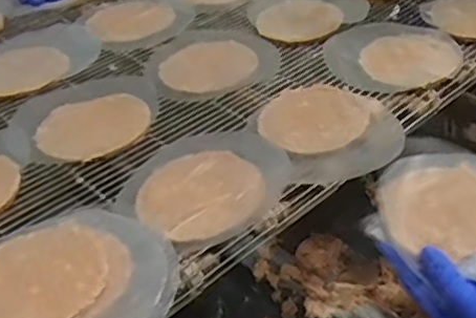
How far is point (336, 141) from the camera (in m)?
0.490
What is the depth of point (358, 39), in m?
0.572
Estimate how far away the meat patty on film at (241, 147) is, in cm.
45.2
